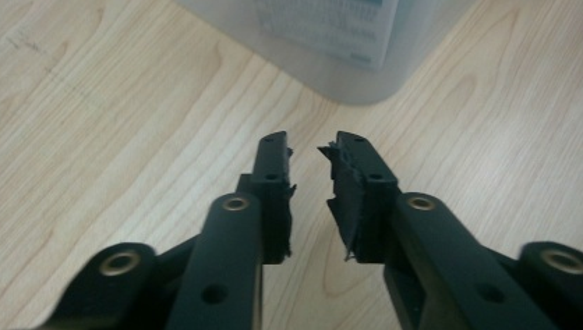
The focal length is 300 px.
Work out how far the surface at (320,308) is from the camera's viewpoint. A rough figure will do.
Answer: ~5 inches
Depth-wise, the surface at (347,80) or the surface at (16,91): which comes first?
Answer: the surface at (347,80)
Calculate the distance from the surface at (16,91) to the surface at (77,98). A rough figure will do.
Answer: ~2 inches
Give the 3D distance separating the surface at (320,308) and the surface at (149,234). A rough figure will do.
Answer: ~3 inches
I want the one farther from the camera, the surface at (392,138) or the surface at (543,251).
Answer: the surface at (392,138)
